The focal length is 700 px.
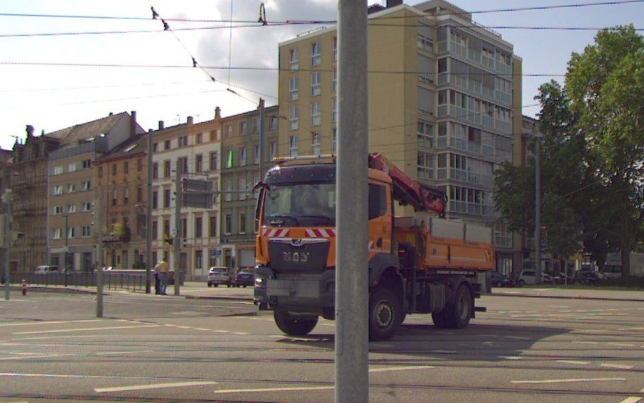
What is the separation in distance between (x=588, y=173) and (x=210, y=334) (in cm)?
5039

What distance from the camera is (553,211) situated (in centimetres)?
5431

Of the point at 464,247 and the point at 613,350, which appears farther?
the point at 464,247

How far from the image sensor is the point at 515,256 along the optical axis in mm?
72602

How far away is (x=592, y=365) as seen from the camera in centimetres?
946

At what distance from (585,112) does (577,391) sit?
173ft

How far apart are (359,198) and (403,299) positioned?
948cm

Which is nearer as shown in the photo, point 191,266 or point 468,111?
point 468,111

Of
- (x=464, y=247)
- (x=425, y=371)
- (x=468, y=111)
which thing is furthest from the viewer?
(x=468, y=111)

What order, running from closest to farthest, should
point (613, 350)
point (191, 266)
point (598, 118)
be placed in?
1. point (613, 350)
2. point (598, 118)
3. point (191, 266)

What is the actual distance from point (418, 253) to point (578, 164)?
5345cm

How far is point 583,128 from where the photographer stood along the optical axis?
56232mm

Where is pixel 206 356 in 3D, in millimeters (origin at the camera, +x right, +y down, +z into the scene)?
(-1716, 2225, 10393)

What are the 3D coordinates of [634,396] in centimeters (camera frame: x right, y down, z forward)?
(328, 196, 717)

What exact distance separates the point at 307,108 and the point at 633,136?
29807mm

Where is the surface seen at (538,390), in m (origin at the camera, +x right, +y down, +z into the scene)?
(2.40, 2.01, 7.60)

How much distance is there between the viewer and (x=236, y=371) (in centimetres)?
908

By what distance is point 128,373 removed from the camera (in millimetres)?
8825

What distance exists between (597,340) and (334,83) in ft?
32.1

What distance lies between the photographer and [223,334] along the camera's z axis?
13.8 meters

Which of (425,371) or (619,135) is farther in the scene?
(619,135)

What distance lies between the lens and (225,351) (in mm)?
11124

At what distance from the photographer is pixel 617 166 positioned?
57461 mm
